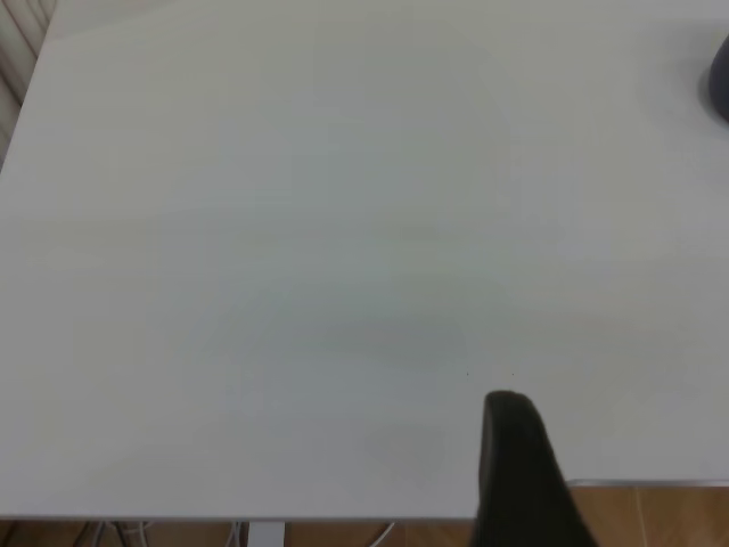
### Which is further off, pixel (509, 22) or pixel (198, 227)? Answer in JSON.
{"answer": "pixel (509, 22)"}

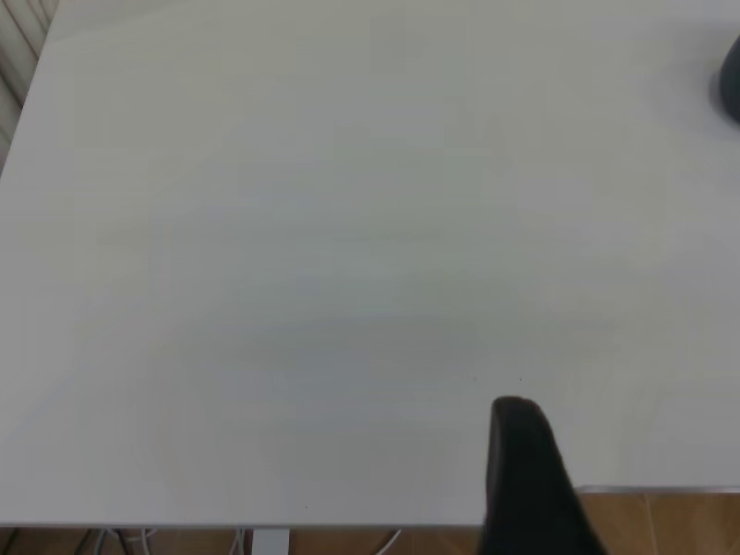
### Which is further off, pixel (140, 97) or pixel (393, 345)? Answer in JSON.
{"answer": "pixel (140, 97)"}

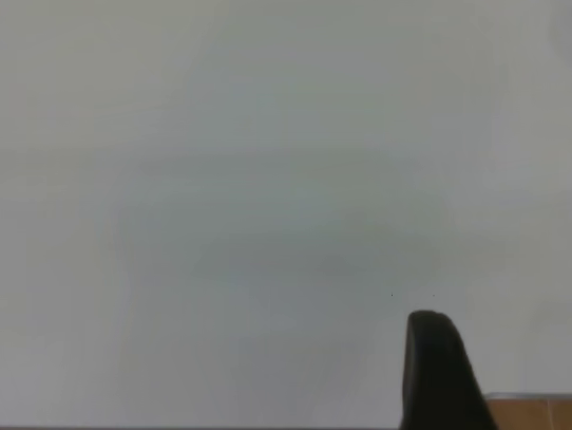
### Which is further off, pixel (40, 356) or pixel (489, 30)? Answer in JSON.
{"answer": "pixel (489, 30)"}

